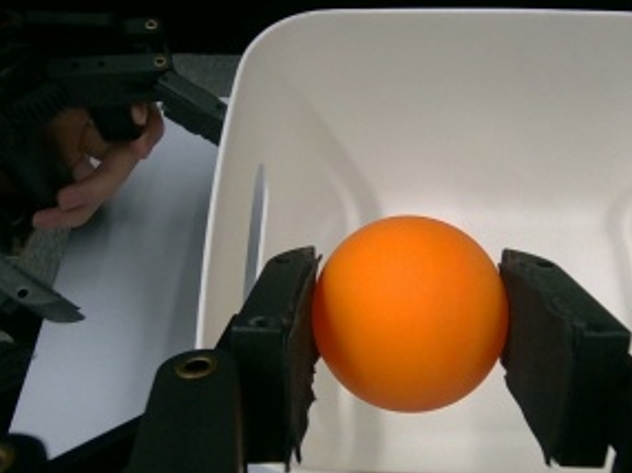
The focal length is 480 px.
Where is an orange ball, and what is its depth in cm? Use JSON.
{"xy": [409, 295], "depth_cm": 8.4}
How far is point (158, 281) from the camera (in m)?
0.306
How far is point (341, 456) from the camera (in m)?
0.258
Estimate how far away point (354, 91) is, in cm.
24.2
